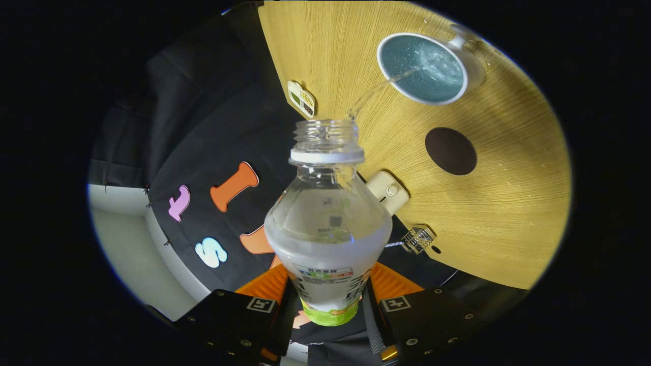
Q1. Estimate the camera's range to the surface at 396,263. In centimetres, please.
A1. 72.9 cm

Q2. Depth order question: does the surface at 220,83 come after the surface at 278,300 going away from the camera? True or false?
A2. true

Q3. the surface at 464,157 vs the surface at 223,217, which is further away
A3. the surface at 223,217

